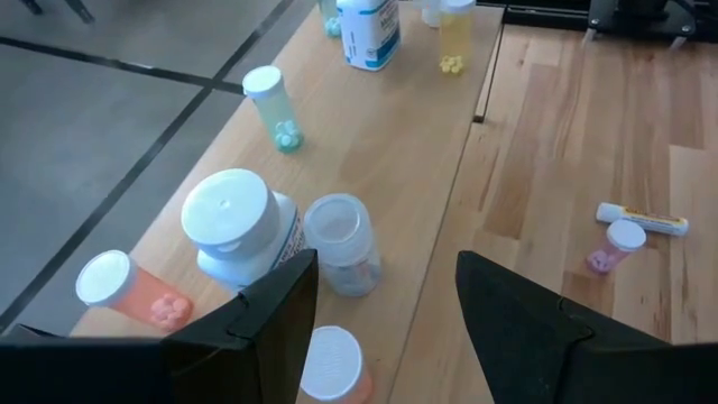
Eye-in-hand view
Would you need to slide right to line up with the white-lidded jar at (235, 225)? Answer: no
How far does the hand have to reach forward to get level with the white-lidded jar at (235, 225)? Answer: 42 mm
